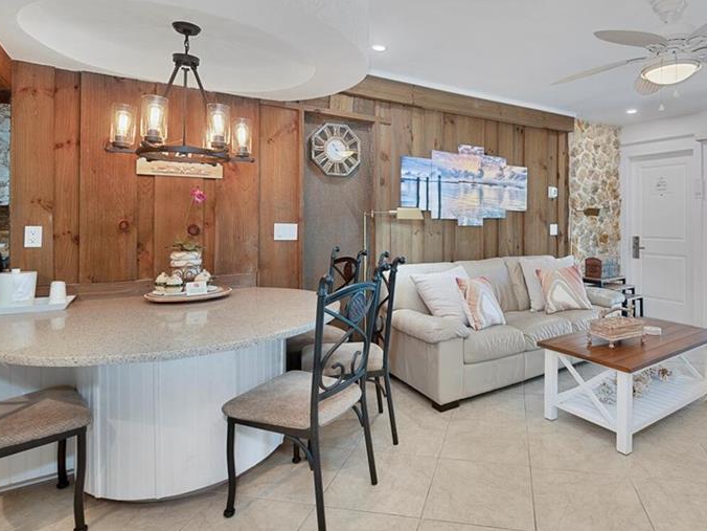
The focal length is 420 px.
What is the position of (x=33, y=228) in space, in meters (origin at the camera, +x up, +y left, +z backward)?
(0.23, 1.79, -2.77)

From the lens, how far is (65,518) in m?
2.09

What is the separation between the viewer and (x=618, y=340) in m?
2.39

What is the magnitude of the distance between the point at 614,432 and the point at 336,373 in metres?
1.61

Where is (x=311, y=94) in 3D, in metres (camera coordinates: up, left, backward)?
(1.19, 0.27, -2.93)

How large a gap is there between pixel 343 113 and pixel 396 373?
2.11 metres

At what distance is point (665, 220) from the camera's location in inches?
175

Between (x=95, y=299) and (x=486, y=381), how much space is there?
8.23 ft

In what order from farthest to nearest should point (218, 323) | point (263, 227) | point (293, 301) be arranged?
point (263, 227) → point (293, 301) → point (218, 323)

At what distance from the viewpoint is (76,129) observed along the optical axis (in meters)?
2.80

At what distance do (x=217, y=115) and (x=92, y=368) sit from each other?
4.30 feet

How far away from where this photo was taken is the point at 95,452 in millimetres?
2091

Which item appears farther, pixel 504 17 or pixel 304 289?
pixel 304 289

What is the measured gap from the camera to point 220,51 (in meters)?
2.58

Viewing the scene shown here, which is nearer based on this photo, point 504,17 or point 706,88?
point 504,17

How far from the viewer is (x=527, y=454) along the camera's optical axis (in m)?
2.22

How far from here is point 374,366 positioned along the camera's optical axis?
7.98ft

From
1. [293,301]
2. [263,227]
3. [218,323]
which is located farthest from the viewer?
[263,227]

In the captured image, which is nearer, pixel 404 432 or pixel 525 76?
pixel 404 432

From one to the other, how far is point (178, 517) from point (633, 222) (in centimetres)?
539

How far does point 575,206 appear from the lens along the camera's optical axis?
4610 mm

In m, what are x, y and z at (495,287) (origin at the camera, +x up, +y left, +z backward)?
(-0.20, -1.32, -3.70)

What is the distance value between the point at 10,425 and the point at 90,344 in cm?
45
